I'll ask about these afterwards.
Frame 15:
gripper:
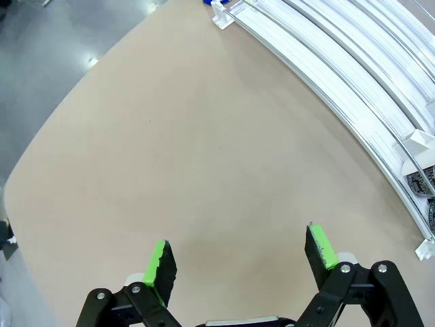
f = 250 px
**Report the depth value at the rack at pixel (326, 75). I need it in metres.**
around 0.235 m

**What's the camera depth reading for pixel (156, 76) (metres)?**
around 0.283 m

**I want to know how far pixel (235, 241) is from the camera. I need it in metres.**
around 0.242 m

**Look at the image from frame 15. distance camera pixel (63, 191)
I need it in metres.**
around 0.297 m

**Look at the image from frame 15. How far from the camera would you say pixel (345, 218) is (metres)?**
around 0.222 m

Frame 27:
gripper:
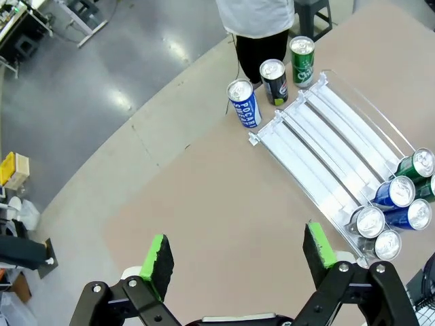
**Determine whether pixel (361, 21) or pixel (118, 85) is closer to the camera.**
pixel (361, 21)

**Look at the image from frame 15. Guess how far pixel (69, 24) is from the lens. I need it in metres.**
around 1.570 m

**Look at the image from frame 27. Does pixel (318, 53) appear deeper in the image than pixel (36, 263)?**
no

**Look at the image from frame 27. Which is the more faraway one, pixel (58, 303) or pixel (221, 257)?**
pixel (58, 303)

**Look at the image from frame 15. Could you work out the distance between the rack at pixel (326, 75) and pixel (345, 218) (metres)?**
around 0.150 m

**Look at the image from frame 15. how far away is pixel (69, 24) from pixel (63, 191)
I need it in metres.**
around 2.056 m

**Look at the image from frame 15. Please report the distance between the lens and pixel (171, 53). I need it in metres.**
around 0.282 m

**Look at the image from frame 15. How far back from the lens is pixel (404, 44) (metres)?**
around 0.218 m

